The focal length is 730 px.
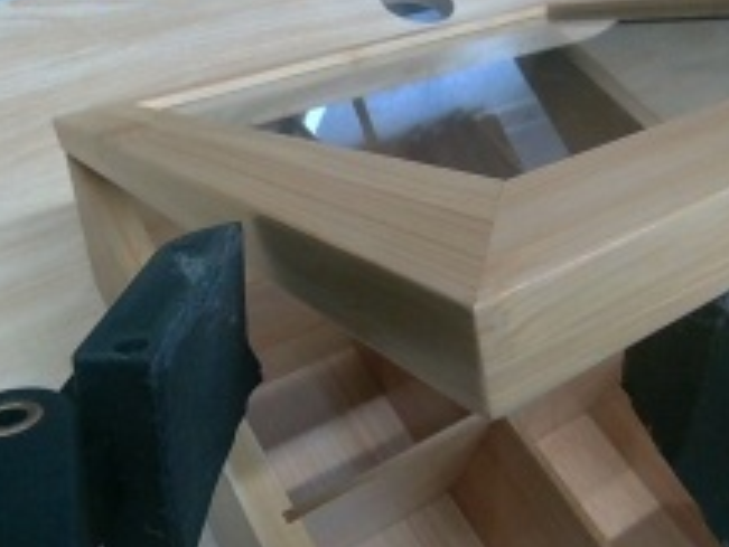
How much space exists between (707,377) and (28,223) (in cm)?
30.3

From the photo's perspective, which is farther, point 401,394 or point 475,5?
point 475,5

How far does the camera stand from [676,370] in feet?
0.298

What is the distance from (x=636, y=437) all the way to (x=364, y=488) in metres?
0.132

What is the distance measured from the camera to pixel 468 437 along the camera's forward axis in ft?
0.721

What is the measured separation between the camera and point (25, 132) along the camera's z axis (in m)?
0.352

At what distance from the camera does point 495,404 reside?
0.082 meters

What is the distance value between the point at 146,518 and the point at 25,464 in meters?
0.017

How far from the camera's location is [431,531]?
256 mm

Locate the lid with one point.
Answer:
[603, 216]

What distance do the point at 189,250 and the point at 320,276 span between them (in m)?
0.019

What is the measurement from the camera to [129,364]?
0.231 feet

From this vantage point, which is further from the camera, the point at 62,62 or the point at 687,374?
the point at 62,62

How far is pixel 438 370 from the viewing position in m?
0.087

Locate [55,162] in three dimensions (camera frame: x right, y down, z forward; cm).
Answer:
(-14.5, -5.2, 34.3)

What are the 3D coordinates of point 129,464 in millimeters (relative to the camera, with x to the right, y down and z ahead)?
(-24, 19, 74)

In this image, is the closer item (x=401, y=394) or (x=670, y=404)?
(x=670, y=404)

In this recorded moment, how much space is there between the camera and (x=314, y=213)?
0.110m
